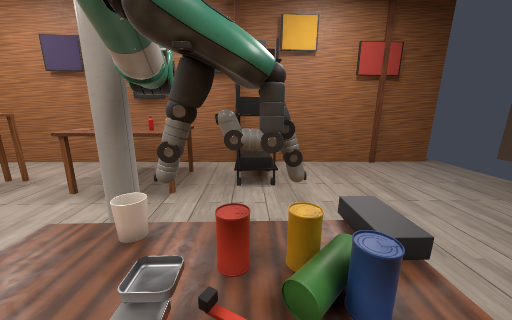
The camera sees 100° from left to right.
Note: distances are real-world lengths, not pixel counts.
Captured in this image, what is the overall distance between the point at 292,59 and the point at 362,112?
170.5 centimetres

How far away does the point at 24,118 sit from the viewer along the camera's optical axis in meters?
4.01

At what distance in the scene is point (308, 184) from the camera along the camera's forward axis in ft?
10.13

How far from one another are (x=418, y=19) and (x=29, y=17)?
22.123ft

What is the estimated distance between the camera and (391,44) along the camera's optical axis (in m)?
3.89

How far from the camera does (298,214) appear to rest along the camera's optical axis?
37.2cm

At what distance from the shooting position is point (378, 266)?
26.6 cm

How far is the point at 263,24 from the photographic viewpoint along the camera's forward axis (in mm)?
3812

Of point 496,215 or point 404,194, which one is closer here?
point 496,215

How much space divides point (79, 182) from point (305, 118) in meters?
3.83

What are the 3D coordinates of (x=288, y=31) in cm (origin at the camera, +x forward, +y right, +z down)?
(377.3, 56.6, -223.9)

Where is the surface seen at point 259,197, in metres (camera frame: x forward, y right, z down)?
(2.619, 0.042, 0.454)

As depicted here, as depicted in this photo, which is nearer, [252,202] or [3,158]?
[252,202]

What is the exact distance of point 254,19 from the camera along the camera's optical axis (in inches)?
149.16

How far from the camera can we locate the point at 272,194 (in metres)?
2.71

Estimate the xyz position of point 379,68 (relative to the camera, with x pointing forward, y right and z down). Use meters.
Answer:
(3.975, 2.268, -1.680)

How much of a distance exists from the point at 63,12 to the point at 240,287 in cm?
533.9

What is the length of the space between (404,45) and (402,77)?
21.94 inches

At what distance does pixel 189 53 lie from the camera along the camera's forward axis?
18.7 centimetres

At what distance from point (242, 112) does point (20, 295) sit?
267.5cm

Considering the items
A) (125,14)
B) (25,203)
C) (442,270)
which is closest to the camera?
(125,14)

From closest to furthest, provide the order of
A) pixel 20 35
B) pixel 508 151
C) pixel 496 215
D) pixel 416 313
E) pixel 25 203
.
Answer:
1. pixel 416 313
2. pixel 496 215
3. pixel 25 203
4. pixel 20 35
5. pixel 508 151

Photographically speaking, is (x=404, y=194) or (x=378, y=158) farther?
(x=378, y=158)
